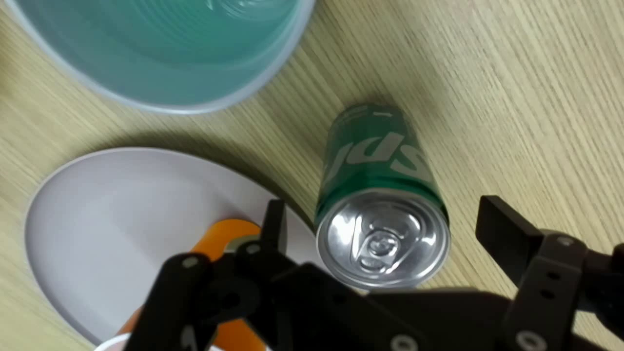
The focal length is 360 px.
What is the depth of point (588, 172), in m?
0.23
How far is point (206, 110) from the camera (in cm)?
11.1
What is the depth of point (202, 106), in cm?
11.0
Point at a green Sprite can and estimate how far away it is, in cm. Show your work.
Position in the image: (382, 217)
Endpoints: (319, 198), (439, 194)
Span in the image = sqrt((439 - 319)**2 + (198 - 194)**2) = 120 px
Actual span ~ 4.8 cm
Depth = focal length * actual span / span in the image = 360 * 4.8 / 120 = 14.4 cm
